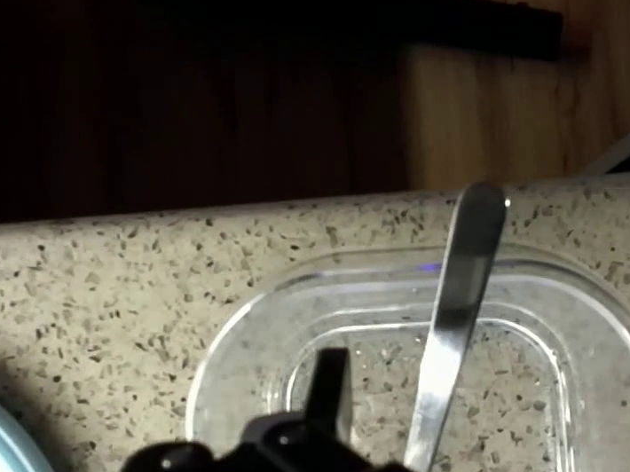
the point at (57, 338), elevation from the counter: 0.0 inches
